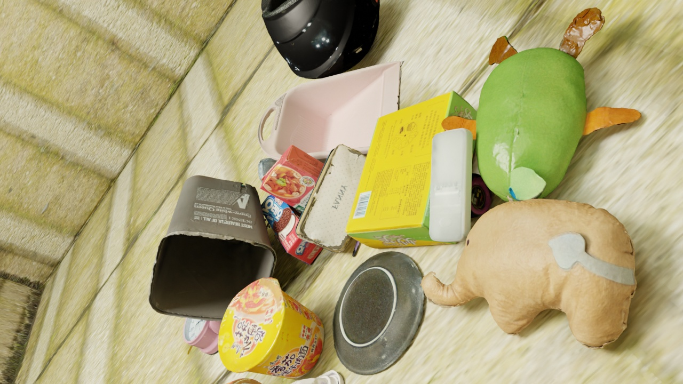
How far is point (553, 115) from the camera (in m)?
0.537
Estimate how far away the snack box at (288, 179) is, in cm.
89.2
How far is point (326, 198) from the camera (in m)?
0.781
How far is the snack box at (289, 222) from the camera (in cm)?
93.6
